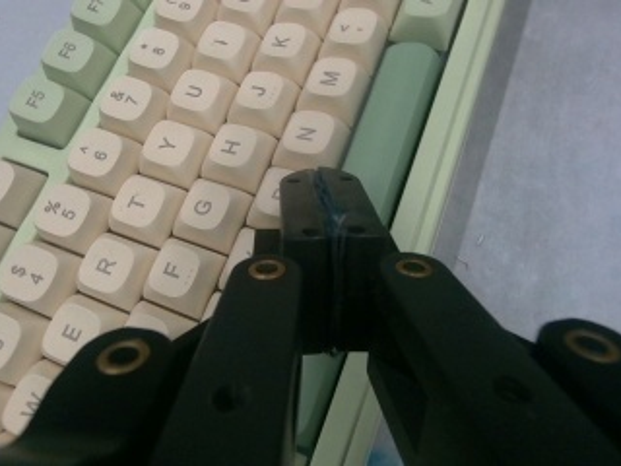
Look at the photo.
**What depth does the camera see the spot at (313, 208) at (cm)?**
Roughly 9.2 cm from the viewpoint.

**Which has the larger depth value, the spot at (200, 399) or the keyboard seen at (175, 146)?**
The keyboard seen at (175, 146).

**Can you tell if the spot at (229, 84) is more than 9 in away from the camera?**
no

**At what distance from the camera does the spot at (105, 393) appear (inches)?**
Roughly 2.1 in from the viewpoint.

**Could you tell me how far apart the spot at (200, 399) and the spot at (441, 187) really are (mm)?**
It's about 86 mm.

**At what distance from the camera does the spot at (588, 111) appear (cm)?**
13.5 cm.

